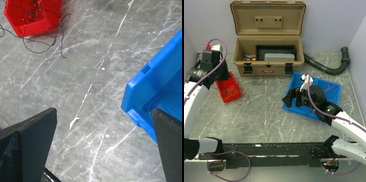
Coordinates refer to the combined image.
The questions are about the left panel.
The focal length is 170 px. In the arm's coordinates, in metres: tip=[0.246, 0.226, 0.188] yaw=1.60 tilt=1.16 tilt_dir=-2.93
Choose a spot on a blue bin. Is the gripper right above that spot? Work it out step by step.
Blue bin: pixel (158, 72)
Where the gripper would land: (135, 120)
Offset right in the image ~ 0.042 m
Offset up in the image ~ 0.064 m
Image right, in the arm's axes = (cos(yaw), sin(yaw)) = (cos(1.60), sin(1.60)) = (-0.029, 1.000)
Image up, in the arm's axes = (-sin(yaw), cos(yaw)) = (-1.000, -0.029)
Move = offset right * image right + offset up * image up = 0.042 * (-0.029, 1.000) + 0.064 * (-1.000, -0.029) = (-0.065, 0.040) m
New position = tip + move = (0.246, 0.226) + (-0.065, 0.040) = (0.181, 0.266) m
Length of the move = sqrt((-0.065)**2 + 0.040**2) = 0.076 m
Lined up (within 0.02 m)? 0.076 >= 0.02, so no
